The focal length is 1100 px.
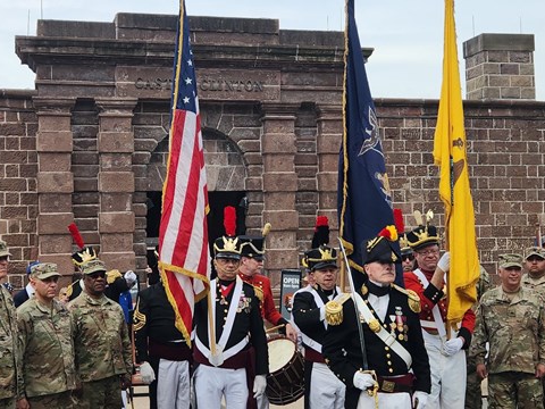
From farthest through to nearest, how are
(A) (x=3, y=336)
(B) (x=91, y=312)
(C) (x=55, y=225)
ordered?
(C) (x=55, y=225), (B) (x=91, y=312), (A) (x=3, y=336)

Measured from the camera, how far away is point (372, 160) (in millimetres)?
9196

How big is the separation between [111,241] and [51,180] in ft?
4.32

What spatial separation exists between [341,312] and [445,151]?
98.3 inches

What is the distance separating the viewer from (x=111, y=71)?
17087mm

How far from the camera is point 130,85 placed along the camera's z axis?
17136 millimetres

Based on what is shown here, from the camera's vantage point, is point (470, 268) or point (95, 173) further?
point (95, 173)

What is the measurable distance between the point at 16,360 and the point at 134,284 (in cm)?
622

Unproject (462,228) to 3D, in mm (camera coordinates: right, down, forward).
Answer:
(1629, 209, 9398)

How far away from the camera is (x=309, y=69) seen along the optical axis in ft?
59.0

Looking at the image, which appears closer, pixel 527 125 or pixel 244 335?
pixel 244 335

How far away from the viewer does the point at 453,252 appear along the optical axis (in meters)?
9.31

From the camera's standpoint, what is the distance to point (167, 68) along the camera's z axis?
17329 millimetres

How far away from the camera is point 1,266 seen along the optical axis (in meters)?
8.54

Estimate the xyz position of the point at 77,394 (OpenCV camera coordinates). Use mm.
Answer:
(-1719, 1679, 9656)

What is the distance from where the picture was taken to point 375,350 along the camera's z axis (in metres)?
7.88

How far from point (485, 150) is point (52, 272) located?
11.4 meters

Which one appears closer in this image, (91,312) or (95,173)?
(91,312)

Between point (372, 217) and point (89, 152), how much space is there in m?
9.00

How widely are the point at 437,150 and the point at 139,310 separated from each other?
3.17 meters

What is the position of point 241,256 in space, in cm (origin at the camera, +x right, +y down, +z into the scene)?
(-29, 48, 1019)

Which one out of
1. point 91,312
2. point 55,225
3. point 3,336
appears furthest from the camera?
point 55,225

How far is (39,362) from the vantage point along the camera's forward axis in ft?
29.9
